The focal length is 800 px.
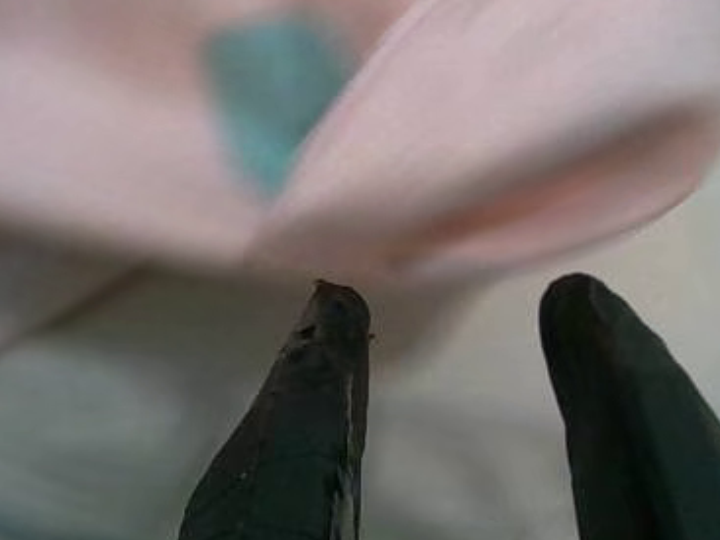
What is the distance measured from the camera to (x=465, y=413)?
0.206 m

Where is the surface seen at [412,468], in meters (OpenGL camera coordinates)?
(0.014, -0.052, -0.217)

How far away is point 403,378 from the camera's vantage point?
20.7 cm

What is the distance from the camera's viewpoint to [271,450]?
7.4 cm

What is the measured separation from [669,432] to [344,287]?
0.036 meters

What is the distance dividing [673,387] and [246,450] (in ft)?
0.138

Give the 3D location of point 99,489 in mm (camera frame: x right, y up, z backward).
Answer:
(-87, -73, -275)

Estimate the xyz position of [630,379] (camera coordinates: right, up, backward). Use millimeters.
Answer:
(27, -11, -81)

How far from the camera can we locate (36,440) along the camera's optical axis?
26.0 centimetres

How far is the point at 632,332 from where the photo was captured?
8.9 centimetres

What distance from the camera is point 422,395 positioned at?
8.13 inches

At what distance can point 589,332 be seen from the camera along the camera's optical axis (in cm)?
9.2

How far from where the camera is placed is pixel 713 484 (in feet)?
0.232

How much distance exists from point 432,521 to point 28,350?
0.405 feet

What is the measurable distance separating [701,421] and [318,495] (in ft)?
0.121

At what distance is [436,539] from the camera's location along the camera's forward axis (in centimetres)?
23.7

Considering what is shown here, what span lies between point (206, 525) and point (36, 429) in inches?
8.08
